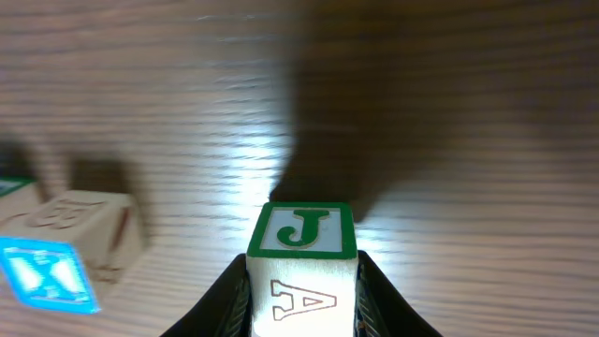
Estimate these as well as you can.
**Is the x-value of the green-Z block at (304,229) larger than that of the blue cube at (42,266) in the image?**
yes

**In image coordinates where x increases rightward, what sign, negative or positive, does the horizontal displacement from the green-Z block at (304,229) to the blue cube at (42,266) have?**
negative

